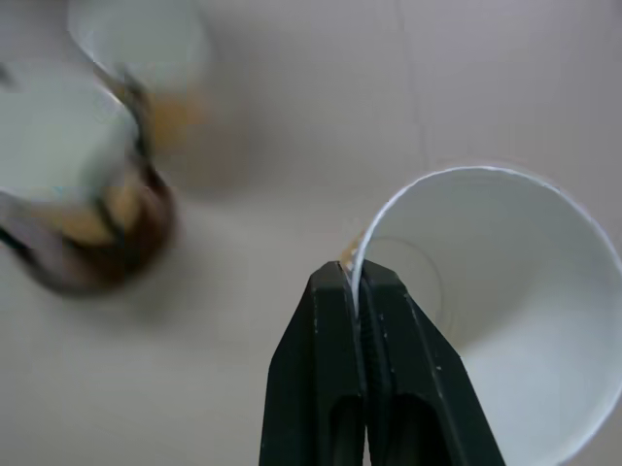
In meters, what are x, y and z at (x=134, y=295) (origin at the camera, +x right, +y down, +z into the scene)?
(-0.110, 0.040, 0.245)

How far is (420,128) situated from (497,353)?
0.947 ft

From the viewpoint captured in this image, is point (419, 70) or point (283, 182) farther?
point (419, 70)

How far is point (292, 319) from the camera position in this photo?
0.238 ft

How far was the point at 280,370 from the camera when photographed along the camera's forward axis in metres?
0.063

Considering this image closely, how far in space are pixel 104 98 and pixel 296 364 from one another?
18.3 centimetres

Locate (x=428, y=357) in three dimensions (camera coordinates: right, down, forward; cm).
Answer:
(2.0, 2.0, 6.2)

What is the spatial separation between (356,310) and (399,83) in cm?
36.0

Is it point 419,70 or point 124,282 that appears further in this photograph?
point 419,70

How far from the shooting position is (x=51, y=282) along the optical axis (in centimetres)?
23.2

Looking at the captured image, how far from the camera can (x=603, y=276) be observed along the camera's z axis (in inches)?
3.75

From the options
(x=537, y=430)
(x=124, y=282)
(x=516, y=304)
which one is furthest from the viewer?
(x=124, y=282)

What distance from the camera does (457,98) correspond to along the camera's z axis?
0.400m

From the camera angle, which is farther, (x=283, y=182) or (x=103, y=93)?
(x=283, y=182)

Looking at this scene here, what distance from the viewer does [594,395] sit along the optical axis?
0.090 m

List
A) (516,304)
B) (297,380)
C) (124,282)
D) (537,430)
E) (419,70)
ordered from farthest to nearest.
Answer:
1. (419,70)
2. (124,282)
3. (516,304)
4. (537,430)
5. (297,380)

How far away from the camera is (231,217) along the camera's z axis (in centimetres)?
28.4

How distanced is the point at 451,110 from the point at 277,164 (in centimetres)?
20.3

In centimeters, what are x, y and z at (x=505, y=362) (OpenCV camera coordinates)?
(6.0, 3.9, 11.5)

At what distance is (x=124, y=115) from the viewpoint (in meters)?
0.192

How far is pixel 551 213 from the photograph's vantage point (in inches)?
3.80

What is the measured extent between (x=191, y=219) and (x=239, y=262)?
0.046 meters

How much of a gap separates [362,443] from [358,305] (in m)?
0.025
